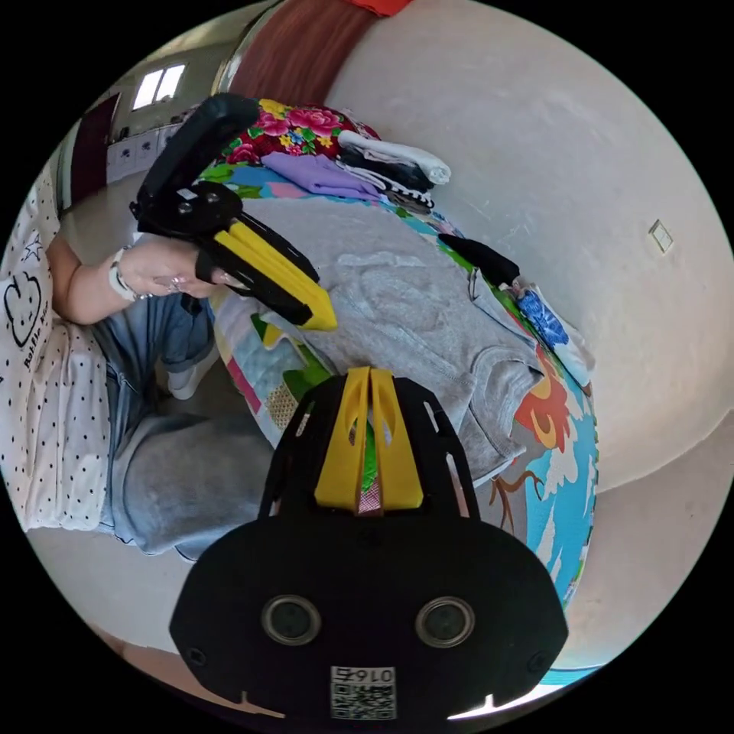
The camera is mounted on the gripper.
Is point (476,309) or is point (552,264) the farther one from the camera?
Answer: point (552,264)
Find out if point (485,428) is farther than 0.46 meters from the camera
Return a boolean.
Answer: false
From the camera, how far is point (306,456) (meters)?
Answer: roughly 0.070 meters
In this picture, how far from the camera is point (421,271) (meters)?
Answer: roughly 0.395 meters
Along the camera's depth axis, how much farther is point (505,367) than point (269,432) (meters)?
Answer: roughly 0.082 meters
